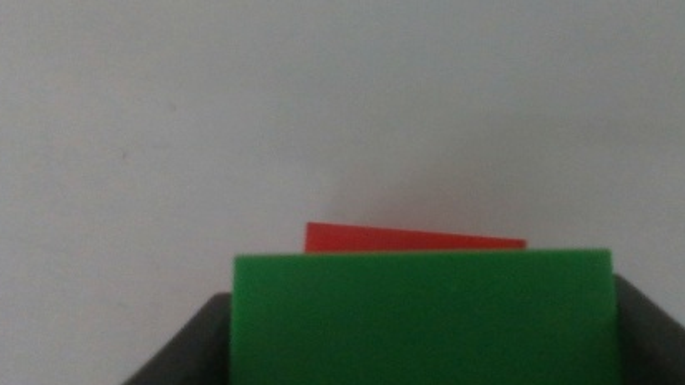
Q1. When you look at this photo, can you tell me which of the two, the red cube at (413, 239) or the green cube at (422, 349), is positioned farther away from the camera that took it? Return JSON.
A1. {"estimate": "red cube"}

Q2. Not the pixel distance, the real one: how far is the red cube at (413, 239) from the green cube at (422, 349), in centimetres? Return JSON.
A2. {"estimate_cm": 11.4}

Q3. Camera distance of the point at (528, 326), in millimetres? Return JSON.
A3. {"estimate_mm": 100}

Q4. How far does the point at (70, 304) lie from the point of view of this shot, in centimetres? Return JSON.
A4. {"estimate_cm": 21.8}

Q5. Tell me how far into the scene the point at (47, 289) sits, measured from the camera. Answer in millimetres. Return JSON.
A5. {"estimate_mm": 220}

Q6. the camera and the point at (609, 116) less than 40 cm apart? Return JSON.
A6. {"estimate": true}

